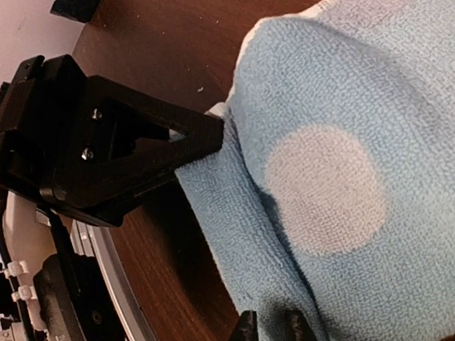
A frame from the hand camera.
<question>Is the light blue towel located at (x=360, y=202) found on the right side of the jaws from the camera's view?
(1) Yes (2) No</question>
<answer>(1)</answer>
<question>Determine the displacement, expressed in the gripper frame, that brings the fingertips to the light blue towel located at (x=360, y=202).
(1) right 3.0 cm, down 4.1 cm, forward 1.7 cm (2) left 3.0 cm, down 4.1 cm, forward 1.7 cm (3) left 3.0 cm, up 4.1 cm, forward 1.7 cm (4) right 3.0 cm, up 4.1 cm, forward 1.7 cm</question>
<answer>(4)</answer>
